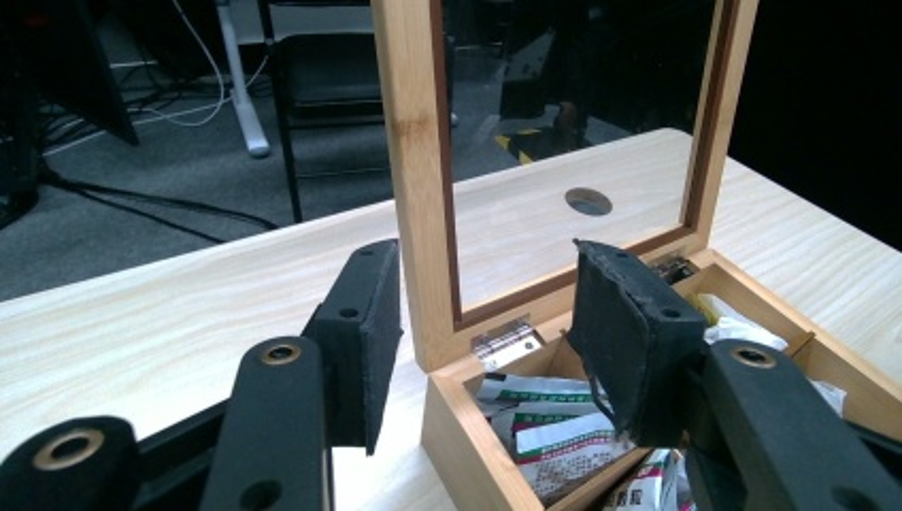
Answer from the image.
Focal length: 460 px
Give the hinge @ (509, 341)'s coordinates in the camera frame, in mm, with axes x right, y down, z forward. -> (31, 46, 247)
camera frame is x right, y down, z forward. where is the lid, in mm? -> (19, -13, 229)
